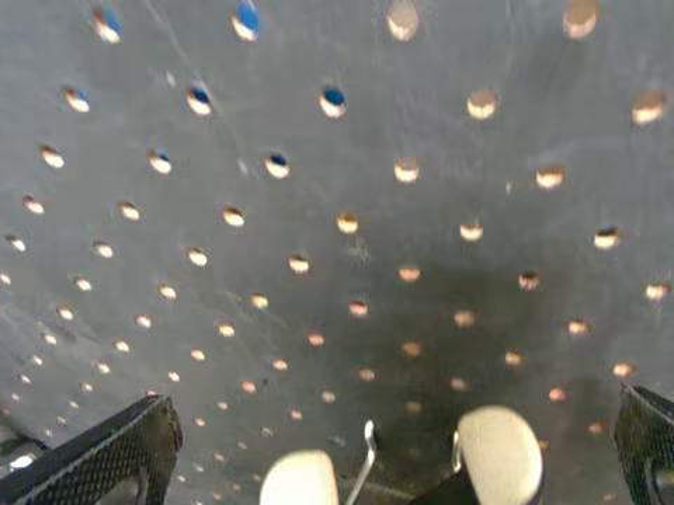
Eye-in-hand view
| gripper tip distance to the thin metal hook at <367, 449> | 7.0 centimeters. |
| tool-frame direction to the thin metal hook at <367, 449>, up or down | Down. |
